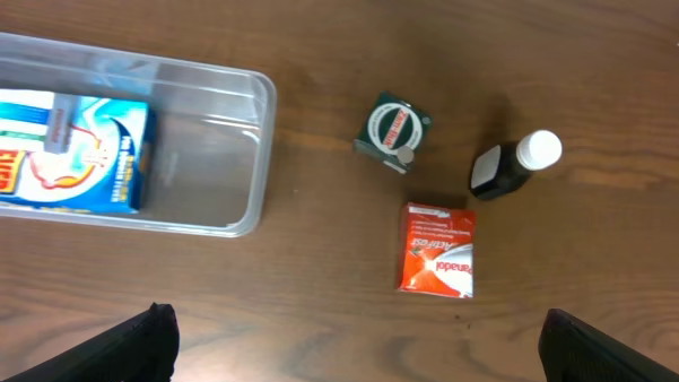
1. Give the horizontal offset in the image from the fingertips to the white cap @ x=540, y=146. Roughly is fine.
15 centimetres right
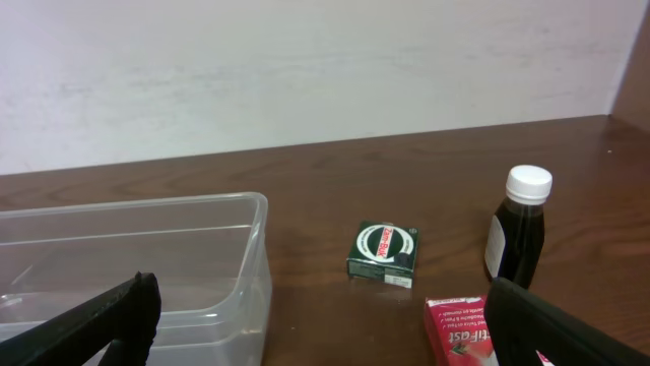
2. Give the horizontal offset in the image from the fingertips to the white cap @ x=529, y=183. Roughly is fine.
16 centimetres right
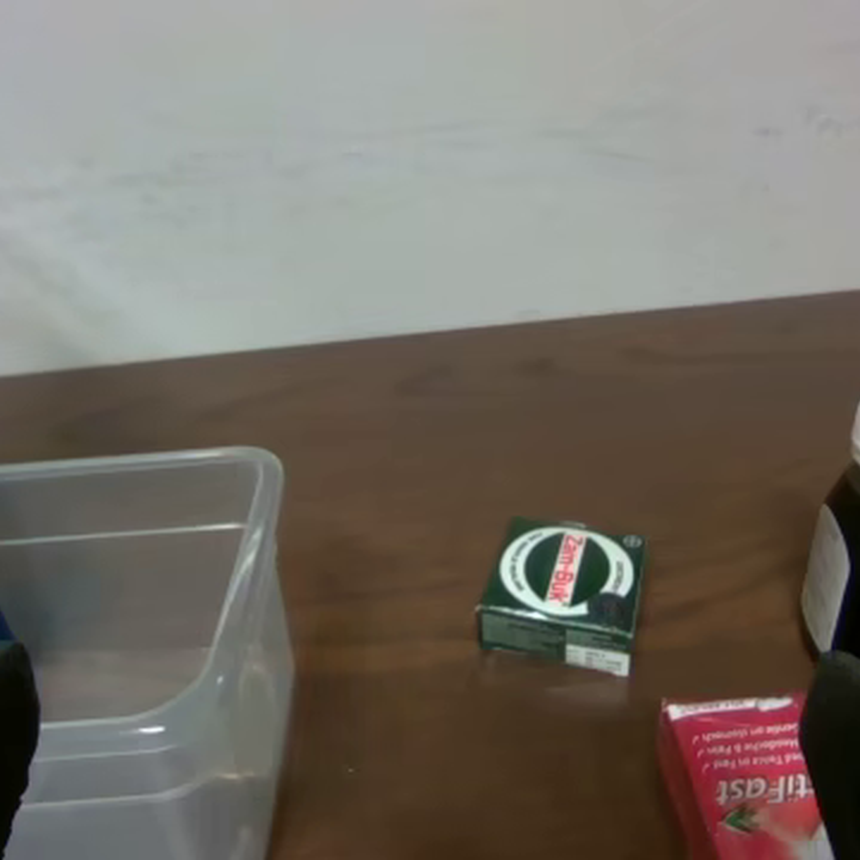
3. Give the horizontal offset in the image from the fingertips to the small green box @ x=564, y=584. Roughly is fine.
6 centimetres right
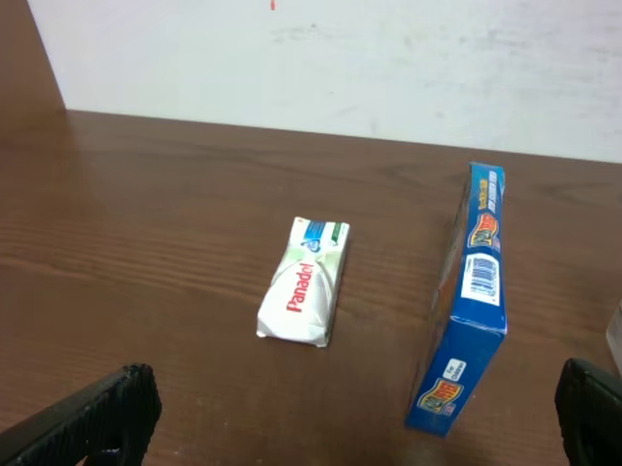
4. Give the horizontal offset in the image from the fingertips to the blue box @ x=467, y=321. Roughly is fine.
6 centimetres right
